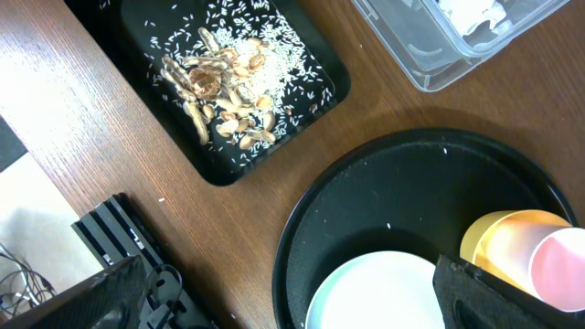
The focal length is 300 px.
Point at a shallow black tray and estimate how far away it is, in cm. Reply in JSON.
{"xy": [421, 181], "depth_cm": 35.3}
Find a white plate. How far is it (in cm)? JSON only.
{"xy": [375, 295], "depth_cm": 35.8}
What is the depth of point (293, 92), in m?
0.34
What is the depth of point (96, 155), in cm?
34.9
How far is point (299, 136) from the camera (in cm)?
35.0
